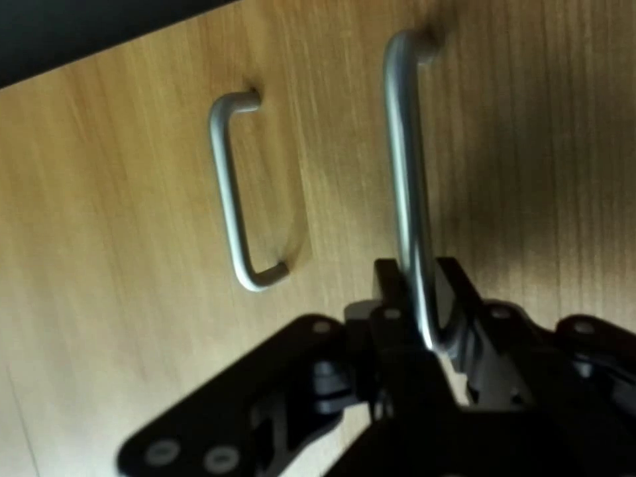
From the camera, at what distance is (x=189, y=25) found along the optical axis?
0.276 metres

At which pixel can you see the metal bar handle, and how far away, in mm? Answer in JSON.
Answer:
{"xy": [407, 158], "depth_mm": 152}

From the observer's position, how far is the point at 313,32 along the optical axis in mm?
236

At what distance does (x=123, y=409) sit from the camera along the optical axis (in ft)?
1.344

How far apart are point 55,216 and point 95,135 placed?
0.093 metres

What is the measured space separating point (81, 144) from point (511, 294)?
30.3 centimetres

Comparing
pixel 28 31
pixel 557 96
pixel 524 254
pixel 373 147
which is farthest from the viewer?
pixel 28 31

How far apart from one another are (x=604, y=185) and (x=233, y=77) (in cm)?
18.9

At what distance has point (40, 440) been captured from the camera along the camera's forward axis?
0.510 meters

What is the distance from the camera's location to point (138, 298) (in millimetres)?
359

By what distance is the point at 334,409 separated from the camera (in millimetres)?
121

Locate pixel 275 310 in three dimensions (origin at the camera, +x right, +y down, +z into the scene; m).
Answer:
(-0.025, 0.043, 0.293)

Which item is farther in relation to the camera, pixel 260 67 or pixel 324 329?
pixel 260 67

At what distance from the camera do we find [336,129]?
0.790ft

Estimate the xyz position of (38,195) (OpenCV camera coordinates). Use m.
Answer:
(-0.225, -0.034, 0.398)

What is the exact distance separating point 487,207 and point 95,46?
2.539 feet

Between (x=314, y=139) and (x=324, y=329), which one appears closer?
(x=324, y=329)

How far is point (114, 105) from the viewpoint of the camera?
1.058 ft
